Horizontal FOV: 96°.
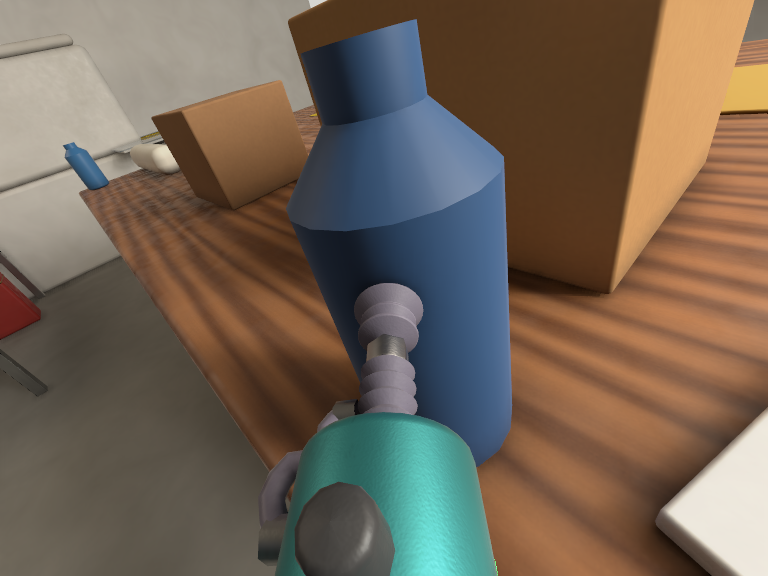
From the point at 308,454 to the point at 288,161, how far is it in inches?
32.00

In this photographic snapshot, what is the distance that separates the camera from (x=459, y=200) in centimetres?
10.9

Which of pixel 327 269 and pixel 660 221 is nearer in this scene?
pixel 327 269

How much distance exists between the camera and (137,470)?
1311 mm

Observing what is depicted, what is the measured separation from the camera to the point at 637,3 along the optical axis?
0.185 metres

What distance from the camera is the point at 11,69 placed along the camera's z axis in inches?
101.19

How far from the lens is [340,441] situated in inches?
2.59

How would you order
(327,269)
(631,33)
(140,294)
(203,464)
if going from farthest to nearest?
(140,294) → (203,464) → (631,33) → (327,269)

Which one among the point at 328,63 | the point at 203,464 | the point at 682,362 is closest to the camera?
the point at 328,63

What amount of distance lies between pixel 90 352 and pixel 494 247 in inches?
105.59

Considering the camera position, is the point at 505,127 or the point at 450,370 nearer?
the point at 450,370

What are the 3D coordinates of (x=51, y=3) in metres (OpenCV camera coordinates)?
(-3.072, -2.628, 3.180)

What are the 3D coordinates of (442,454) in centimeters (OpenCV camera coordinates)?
(1.1, 3.1, 6.5)

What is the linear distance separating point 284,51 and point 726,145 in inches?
215.24

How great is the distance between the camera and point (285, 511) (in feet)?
0.251

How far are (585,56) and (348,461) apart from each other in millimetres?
267

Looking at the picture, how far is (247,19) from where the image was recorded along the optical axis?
4.258 m

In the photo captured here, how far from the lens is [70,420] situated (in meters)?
1.626

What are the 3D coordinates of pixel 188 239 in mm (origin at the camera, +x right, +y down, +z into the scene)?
(-377, -93, 663)

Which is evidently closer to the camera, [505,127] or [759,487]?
[759,487]

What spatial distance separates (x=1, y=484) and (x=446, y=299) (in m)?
2.200

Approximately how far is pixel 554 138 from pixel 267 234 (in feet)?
1.532

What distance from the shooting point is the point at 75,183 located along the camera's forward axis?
295.0cm
